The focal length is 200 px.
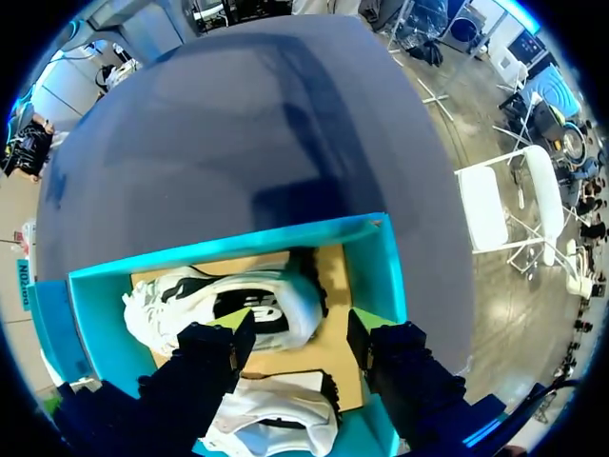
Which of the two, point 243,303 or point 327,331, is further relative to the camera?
point 327,331

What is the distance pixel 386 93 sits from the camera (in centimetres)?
28.7

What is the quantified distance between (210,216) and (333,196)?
0.574ft

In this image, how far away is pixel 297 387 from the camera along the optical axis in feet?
0.67

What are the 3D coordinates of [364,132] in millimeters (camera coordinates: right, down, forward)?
(98, -158, 278)

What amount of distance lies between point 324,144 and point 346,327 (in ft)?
0.85

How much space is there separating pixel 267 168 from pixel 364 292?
205mm

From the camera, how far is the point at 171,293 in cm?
18.3

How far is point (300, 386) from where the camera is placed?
0.21m

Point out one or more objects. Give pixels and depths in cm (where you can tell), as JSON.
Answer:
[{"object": "box", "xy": [381, 267], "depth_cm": 13.4}, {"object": "white shoe", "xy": [238, 305]}]

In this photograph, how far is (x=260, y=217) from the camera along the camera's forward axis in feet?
0.87

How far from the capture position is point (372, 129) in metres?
0.28

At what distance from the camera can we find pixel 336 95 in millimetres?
285

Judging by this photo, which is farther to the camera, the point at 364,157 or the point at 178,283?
the point at 364,157

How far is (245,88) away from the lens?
0.29 metres

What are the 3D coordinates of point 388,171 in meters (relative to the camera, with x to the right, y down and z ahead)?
(0.128, -0.092, 0.272)

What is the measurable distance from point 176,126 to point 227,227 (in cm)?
23.3

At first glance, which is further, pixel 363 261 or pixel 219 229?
pixel 219 229
